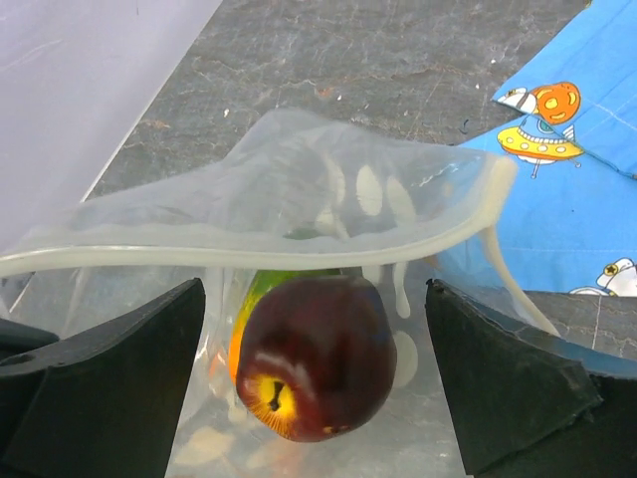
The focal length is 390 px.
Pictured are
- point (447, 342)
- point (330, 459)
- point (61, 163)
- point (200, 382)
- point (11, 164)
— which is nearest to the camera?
point (447, 342)

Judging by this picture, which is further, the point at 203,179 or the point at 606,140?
the point at 203,179

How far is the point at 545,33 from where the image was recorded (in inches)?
11.50

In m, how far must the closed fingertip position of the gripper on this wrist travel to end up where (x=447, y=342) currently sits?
0.05

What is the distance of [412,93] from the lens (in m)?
0.33

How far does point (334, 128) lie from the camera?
355mm

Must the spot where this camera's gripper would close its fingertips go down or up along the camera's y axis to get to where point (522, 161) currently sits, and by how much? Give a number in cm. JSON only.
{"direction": "up", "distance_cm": 7.1}

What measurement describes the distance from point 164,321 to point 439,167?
0.24 meters

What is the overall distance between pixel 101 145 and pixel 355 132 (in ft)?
1.33

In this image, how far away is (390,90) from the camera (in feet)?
1.12

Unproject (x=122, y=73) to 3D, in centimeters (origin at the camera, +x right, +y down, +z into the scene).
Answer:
(-27.7, -23.7, 54.5)

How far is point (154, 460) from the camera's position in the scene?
0.10 m

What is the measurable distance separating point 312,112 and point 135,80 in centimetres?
33.1

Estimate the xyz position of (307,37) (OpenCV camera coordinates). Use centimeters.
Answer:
(-1.2, -21.9, 41.7)

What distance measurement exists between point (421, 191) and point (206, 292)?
205mm

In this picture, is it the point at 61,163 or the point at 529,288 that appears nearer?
the point at 529,288

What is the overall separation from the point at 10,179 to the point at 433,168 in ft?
1.78

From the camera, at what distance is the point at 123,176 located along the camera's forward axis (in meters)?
0.49

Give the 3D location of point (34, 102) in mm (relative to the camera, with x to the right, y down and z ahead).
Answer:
(-362, -176, 490)

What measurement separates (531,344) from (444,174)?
0.22 m

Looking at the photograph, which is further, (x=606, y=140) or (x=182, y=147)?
(x=182, y=147)

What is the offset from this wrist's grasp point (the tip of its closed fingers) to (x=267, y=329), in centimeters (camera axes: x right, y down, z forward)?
(-2.0, 2.0, 1.3)

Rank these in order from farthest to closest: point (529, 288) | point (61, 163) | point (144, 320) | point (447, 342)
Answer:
point (61, 163)
point (529, 288)
point (447, 342)
point (144, 320)

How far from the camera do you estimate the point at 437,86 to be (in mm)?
321

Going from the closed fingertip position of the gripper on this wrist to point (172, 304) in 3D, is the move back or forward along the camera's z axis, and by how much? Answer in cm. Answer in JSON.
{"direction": "back", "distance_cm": 3.3}

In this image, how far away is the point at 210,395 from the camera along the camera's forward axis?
31.7 cm

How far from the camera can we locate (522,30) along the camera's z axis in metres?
0.30
